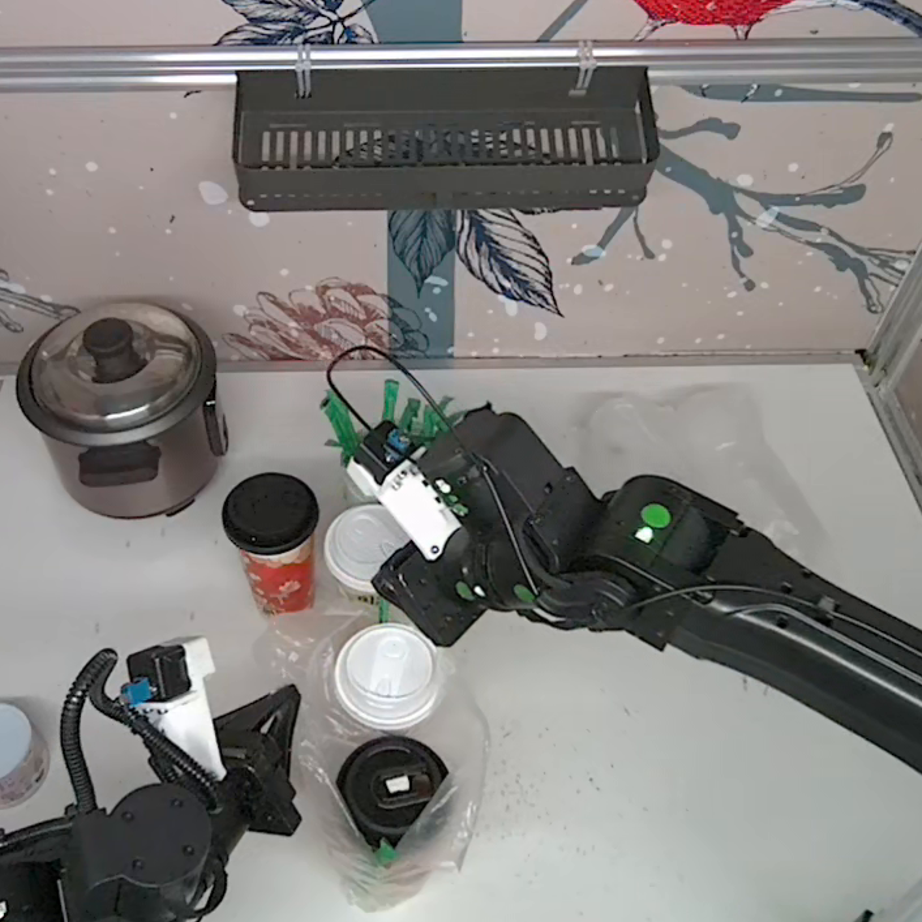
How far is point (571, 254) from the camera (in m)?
1.167
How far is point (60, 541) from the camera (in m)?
1.071
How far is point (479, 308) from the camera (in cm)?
123.3
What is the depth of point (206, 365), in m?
1.012
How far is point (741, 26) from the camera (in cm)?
95.8
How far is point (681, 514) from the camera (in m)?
0.510
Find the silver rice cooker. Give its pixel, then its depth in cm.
(124, 411), 93.6 cm
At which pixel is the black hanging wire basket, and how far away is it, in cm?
(462, 138), 108.1 cm
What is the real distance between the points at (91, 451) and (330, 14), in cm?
50.3
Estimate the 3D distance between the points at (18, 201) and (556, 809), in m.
0.877
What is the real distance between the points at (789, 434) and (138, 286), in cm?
82.7
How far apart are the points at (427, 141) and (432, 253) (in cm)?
14.5
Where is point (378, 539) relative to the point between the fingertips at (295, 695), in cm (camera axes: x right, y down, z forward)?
6.2, -10.4, 13.9
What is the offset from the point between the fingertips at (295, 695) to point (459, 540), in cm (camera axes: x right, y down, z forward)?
11.6, -12.5, -8.7
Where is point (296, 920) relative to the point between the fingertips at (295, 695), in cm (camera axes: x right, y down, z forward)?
-0.9, 22.3, 10.9
